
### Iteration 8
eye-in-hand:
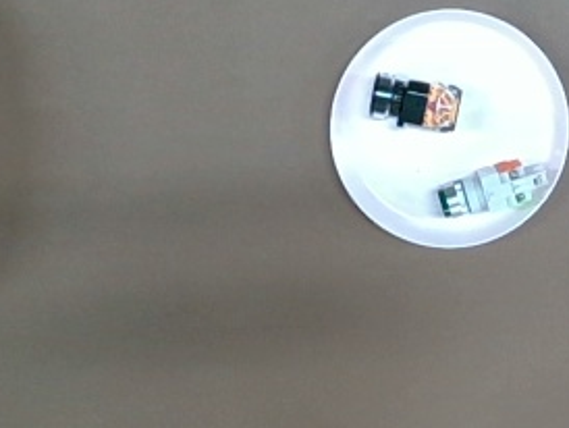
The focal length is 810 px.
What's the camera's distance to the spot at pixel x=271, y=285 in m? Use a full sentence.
The camera sees the spot at pixel x=271, y=285 at a depth of 0.674 meters.
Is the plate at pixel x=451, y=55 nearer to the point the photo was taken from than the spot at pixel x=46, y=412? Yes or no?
yes
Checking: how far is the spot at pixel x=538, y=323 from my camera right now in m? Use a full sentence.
The scene depth at the spot at pixel x=538, y=323 is 0.644 meters.

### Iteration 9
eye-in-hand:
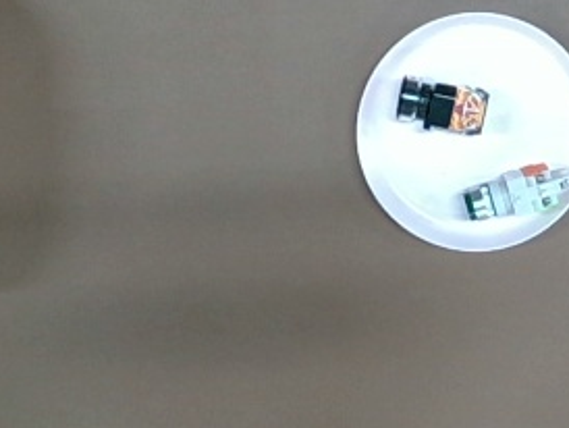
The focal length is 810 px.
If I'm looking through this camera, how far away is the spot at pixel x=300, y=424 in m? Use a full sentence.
From where the picture was taken, the spot at pixel x=300, y=424 is about 0.697 meters away.
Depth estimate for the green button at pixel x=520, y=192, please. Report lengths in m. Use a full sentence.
The z-distance from the camera to the green button at pixel x=520, y=192 is 0.601 meters.

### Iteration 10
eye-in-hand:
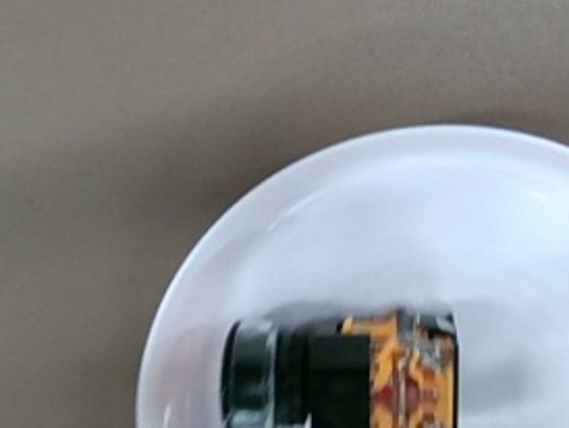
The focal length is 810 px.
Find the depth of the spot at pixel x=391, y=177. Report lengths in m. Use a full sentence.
The camera's distance to the spot at pixel x=391, y=177 comes out to 0.235 meters.

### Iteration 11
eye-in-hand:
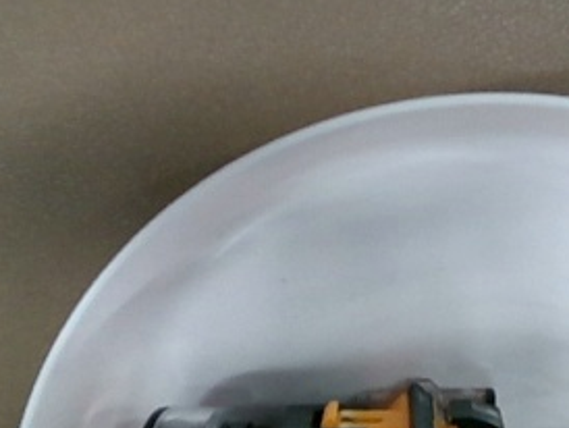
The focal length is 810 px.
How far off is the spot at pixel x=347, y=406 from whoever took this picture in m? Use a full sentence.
Seen from the camera, the spot at pixel x=347, y=406 lies at a depth of 0.161 meters.
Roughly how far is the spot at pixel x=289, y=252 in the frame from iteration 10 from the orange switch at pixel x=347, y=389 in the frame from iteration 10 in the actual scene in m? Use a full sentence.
The direct distance between the spot at pixel x=289, y=252 in the frame from iteration 10 and the orange switch at pixel x=347, y=389 in the frame from iteration 10 works out to 0.044 meters.
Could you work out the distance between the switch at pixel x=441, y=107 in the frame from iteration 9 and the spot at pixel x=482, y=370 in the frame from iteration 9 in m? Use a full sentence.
As the crow flies, the switch at pixel x=441, y=107 in the frame from iteration 9 to the spot at pixel x=482, y=370 in the frame from iteration 9 is 0.223 meters.
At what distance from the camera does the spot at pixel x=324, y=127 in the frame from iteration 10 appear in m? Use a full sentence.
Relative to the camera, the spot at pixel x=324, y=127 in the frame from iteration 10 sits at a depth of 0.242 meters.
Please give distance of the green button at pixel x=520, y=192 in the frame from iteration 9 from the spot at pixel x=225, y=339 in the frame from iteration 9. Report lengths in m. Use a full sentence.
The segment joining the green button at pixel x=520, y=192 in the frame from iteration 9 and the spot at pixel x=225, y=339 in the frame from iteration 9 has a length of 0.275 meters.
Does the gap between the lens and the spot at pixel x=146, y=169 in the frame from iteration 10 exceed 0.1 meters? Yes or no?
yes
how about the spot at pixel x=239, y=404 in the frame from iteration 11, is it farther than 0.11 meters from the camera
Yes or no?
yes
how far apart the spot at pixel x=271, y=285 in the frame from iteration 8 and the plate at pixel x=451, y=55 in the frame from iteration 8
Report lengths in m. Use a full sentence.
The 3D distance between the spot at pixel x=271, y=285 in the frame from iteration 8 and the plate at pixel x=451, y=55 in the frame from iteration 8 comes to 0.238 meters.
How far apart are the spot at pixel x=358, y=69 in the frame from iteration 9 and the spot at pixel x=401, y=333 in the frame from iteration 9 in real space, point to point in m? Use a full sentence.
The spot at pixel x=401, y=333 in the frame from iteration 9 lies at a distance from the spot at pixel x=358, y=69 in the frame from iteration 9 of about 0.219 meters.
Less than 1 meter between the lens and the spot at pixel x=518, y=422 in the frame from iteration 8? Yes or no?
yes
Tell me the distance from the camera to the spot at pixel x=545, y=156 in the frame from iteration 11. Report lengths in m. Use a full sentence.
Looking through the camera, the spot at pixel x=545, y=156 in the frame from iteration 11 is about 0.145 meters away.
